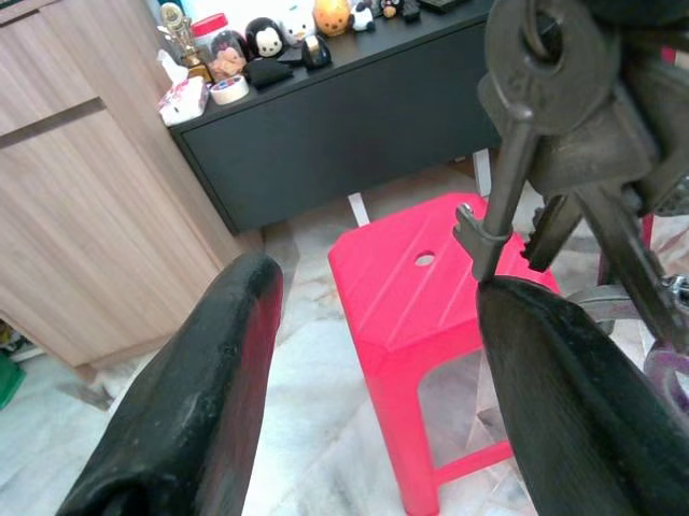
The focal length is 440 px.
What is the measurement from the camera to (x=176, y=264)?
1070 mm

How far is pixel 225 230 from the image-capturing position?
1.183m

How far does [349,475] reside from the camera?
86.1cm

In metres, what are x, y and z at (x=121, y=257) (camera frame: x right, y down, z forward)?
(-0.531, 0.006, 1.033)

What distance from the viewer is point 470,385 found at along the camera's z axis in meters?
0.919

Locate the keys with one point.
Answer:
(545,128)

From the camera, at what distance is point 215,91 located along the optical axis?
1.033m

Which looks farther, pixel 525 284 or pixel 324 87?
pixel 324 87

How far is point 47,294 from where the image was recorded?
3.483 ft

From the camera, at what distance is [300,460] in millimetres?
911

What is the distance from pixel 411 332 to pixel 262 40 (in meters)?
1.009

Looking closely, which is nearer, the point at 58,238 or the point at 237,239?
the point at 58,238

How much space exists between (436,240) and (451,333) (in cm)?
16.6

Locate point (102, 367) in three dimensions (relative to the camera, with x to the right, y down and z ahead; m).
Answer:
(-0.700, 0.324, 1.257)

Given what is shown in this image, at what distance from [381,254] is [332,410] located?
1.585ft

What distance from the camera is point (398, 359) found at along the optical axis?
0.536m

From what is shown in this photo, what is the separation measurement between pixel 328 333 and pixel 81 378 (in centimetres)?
73.6

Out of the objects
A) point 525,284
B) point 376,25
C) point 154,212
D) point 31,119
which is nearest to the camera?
point 525,284
